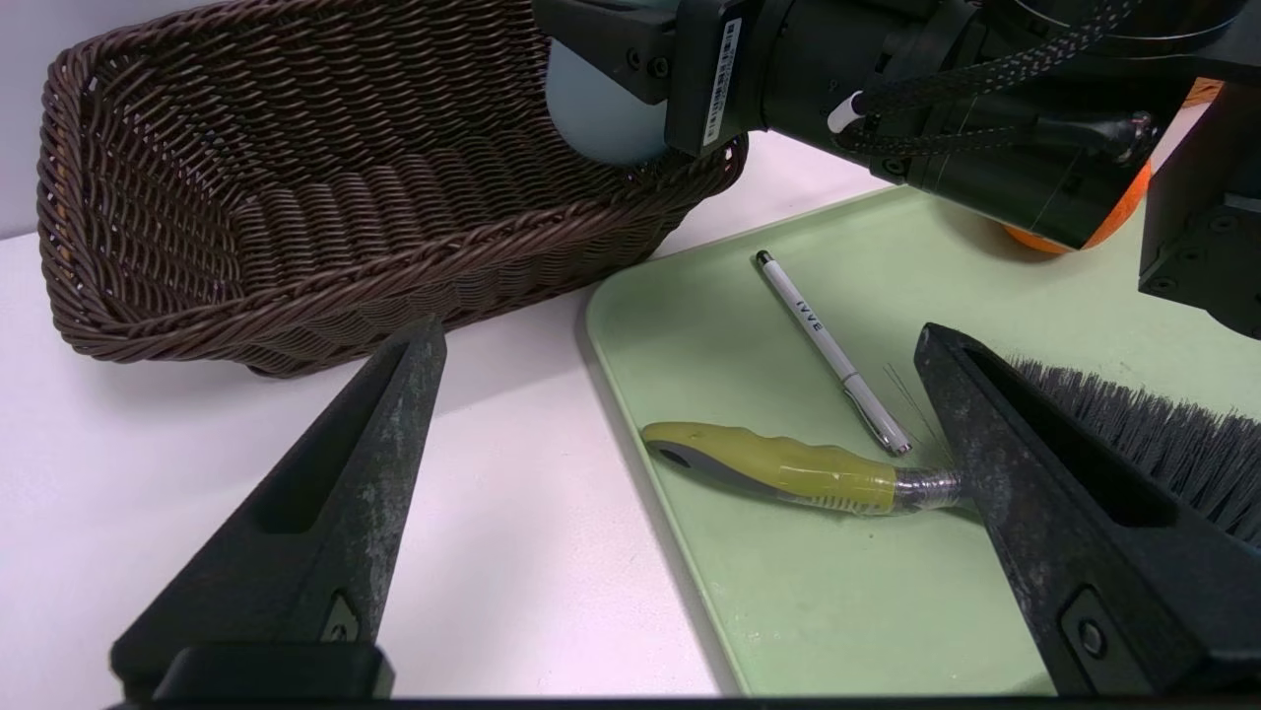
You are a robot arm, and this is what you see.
distance camera the brown basket at (317, 183)
(Unit: cm) Round it.
Answer:
The camera is 39cm from the brown basket at (317, 183).
Looking at this photo, what's the depth of the white pen at (887, 432)? (Unit: cm) Round it.
Answer:
32cm from the camera.
I'd like the real length of the yellow-green handle at (825, 476), please. (Unit: cm) Round it.
Answer:
It's 11cm long.
How far away does the yellow-green handle at (825, 476) sit from the point where this was shot? (Unit: cm) Round it.
Answer:
28cm or so.
Would a ruler show the yellow-green handle at (825, 476) as wider than 4.3cm? (yes/no)
Answer:
No.
